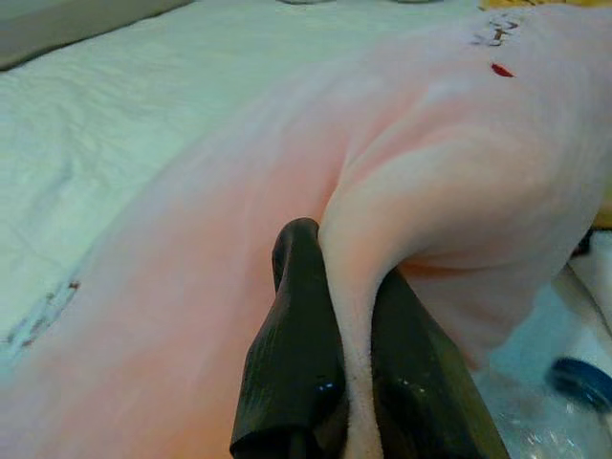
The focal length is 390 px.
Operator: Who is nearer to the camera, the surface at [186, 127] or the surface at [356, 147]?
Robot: The surface at [356, 147]
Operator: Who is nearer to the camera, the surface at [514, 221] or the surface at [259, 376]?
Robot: The surface at [259, 376]
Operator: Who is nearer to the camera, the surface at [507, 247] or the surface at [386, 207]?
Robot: The surface at [386, 207]
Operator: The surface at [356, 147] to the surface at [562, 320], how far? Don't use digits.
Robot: Two hundred twenty-five millimetres
